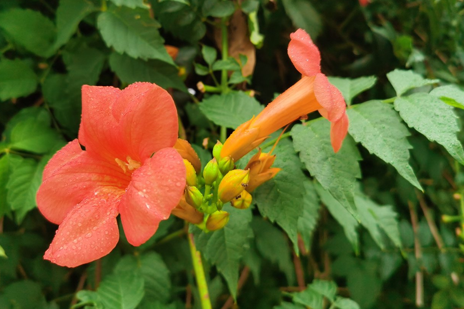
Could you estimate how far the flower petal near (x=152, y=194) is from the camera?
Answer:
15.3cm
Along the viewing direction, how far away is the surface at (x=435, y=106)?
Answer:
19.3cm
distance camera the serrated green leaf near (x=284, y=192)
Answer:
19.6cm
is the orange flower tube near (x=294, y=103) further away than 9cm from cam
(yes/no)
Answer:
yes
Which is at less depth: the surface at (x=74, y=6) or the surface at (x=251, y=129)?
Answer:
the surface at (x=251, y=129)
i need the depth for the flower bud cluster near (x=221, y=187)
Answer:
18.2cm
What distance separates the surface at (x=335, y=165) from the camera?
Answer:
18.7cm
